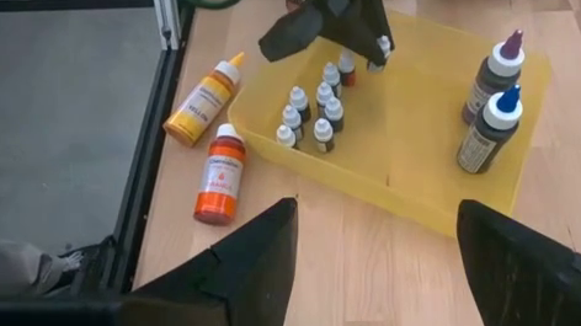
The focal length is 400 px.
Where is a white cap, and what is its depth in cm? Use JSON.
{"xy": [324, 132], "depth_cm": 37.6}
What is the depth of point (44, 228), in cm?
127.4
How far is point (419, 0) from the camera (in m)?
0.502
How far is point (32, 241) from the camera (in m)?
1.255
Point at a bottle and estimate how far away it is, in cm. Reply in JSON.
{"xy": [187, 123], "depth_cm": 39.6}
